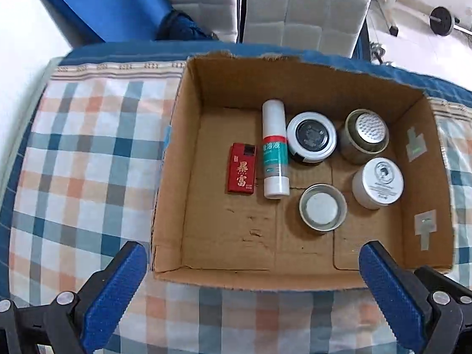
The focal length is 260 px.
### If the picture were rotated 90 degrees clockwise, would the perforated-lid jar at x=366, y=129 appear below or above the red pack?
Below

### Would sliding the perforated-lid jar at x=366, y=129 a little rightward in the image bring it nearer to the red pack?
No

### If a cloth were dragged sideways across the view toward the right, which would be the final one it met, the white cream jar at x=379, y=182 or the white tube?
The white cream jar

